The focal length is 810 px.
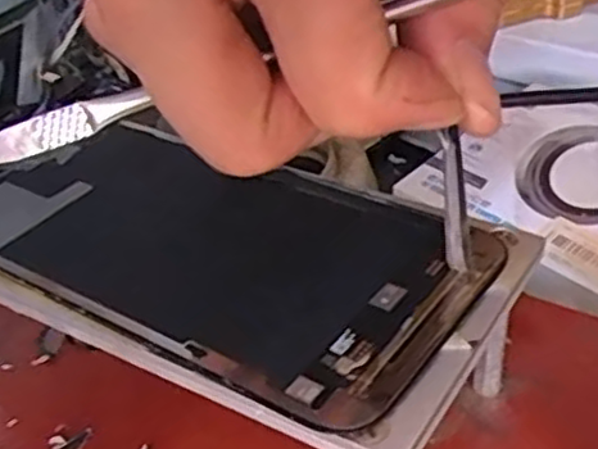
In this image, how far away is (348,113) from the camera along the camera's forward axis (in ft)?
0.473

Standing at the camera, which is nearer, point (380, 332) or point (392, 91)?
point (392, 91)

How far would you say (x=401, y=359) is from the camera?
168mm

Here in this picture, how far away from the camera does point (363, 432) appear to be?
15.5 cm

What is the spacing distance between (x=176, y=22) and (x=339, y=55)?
2.8 centimetres

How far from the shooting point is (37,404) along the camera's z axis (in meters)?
0.242

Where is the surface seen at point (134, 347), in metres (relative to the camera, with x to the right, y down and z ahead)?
(-0.037, 0.027, 0.180)

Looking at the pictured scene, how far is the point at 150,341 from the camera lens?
0.179 metres

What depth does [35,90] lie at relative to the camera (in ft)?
1.715

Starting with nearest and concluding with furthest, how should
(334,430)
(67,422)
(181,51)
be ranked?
(181,51) → (334,430) → (67,422)

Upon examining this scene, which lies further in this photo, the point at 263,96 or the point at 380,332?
the point at 380,332

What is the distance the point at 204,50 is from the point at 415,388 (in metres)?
0.078

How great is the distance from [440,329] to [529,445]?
0.205 ft

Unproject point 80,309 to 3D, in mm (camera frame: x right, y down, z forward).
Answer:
(-51, 20, 188)

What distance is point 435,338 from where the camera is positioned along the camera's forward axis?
173 mm

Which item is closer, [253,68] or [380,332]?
[253,68]

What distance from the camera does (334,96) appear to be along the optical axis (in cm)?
14.2

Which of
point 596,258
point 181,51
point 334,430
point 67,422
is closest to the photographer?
point 181,51

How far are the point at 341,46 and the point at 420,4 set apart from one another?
0.030 meters

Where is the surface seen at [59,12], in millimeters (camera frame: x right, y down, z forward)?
(-148, -131, 504)

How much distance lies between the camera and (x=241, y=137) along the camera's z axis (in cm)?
14.4

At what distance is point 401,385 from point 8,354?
146 millimetres

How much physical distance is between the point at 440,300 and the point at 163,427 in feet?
0.306
